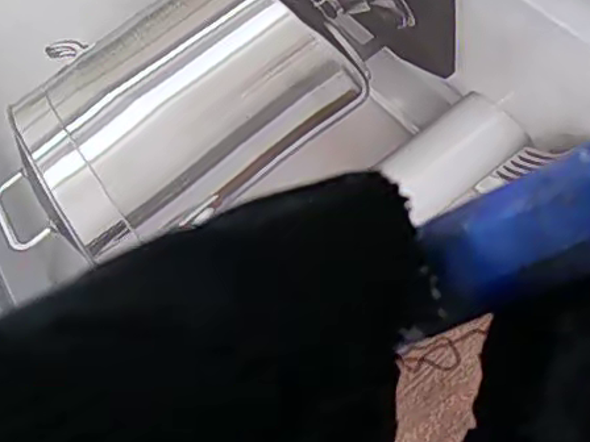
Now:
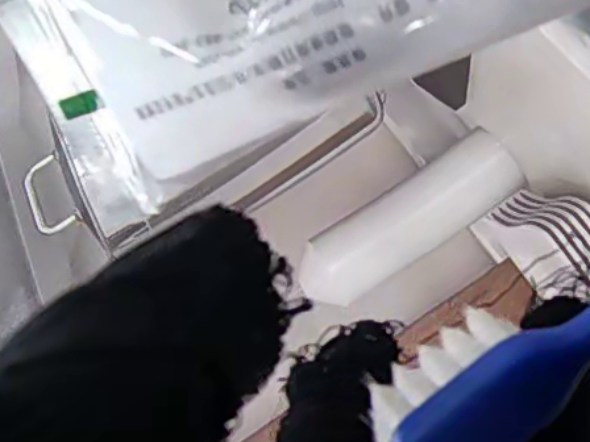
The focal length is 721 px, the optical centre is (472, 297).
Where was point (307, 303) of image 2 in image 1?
hidden
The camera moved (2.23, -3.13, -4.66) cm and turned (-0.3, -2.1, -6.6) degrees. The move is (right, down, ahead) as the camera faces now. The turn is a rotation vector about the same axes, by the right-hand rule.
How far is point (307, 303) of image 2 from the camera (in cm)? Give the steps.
Same point in image 1: hidden, so can't triangulate
Depth by eye ~ 53.4 cm
